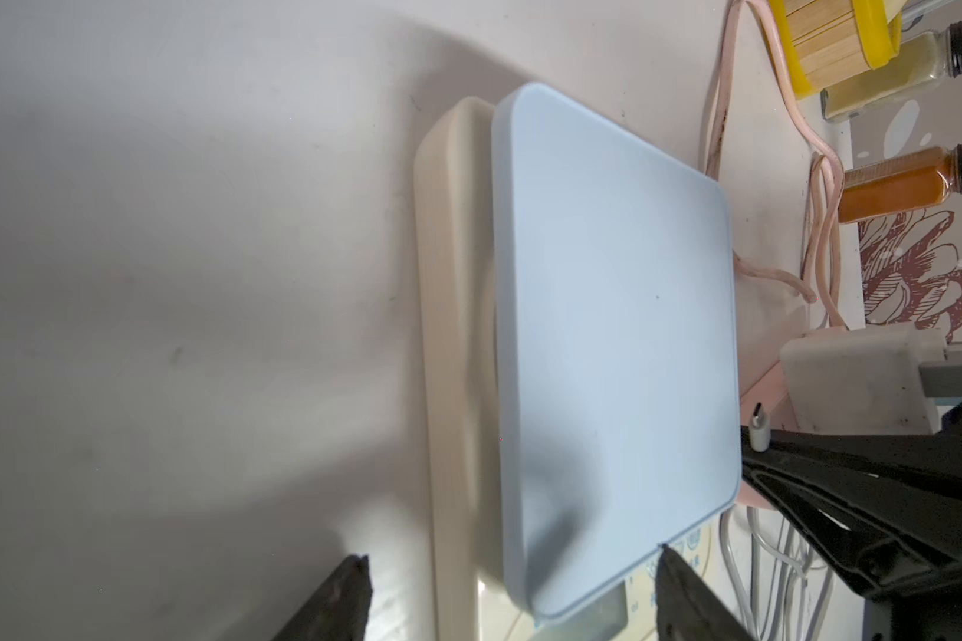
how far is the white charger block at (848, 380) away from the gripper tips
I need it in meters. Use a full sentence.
The gap between the jaw tips and the white charger block at (848, 380) is about 0.225 m.
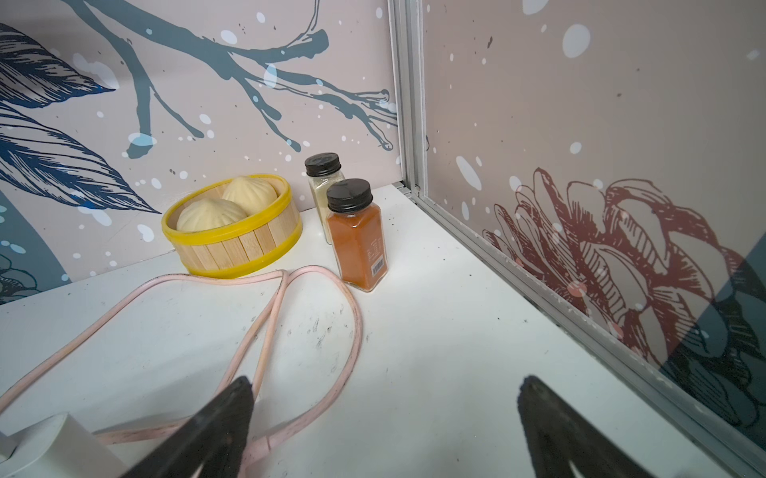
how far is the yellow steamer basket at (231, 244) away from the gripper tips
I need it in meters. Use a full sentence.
The gap between the jaw tips and the yellow steamer basket at (231, 244) is about 0.285 m.
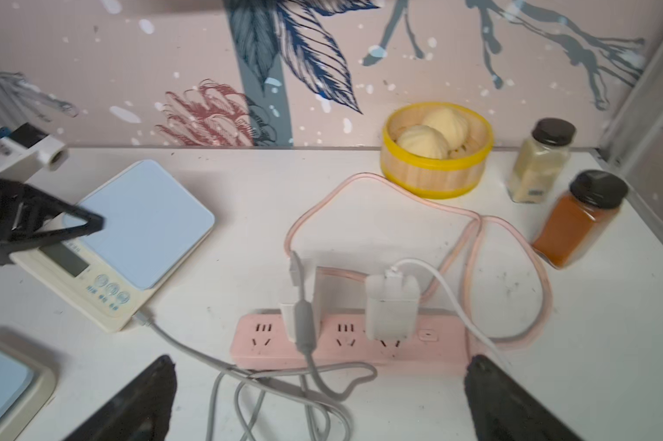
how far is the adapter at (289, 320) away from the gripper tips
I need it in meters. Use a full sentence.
The gap between the jaw tips and the adapter at (289, 320) is about 0.176 m.
